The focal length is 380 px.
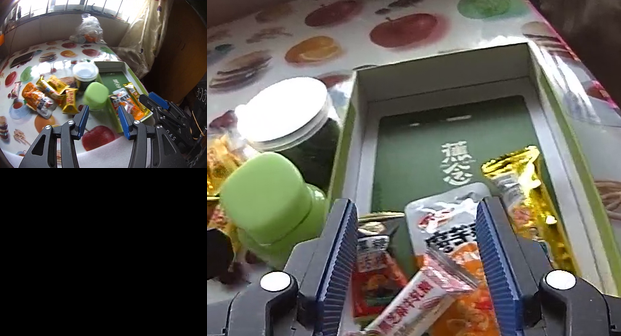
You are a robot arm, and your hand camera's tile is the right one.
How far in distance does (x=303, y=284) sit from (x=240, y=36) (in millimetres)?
573

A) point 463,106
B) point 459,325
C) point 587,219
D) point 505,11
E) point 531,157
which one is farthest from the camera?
point 505,11

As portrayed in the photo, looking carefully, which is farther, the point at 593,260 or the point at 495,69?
the point at 495,69

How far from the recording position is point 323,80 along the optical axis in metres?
0.384

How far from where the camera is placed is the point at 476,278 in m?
0.187

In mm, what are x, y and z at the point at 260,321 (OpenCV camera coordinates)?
(-31, 32, 69)

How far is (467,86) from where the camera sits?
315 millimetres

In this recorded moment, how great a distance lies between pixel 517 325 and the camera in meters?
0.076

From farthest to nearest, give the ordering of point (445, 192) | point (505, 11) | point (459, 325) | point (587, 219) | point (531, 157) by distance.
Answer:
point (505, 11) > point (445, 192) > point (531, 157) > point (587, 219) > point (459, 325)

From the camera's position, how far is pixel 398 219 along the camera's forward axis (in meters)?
0.222

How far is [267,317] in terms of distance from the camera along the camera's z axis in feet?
0.232

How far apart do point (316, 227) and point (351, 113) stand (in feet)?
0.342

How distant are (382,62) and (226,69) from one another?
0.240 m

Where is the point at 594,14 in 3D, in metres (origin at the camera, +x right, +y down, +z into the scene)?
(0.295, -0.240, 0.530)

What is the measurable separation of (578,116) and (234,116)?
33.8 centimetres

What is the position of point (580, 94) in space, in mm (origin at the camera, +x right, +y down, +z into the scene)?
(136, -56, 284)

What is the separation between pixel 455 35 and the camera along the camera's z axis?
38.9 centimetres

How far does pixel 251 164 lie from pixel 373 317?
0.112 meters

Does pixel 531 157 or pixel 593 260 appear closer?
pixel 593 260

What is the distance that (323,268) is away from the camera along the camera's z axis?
0.090 m

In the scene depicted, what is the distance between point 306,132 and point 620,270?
0.652 feet

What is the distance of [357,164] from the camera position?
27.6 centimetres

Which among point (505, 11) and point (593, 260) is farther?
point (505, 11)
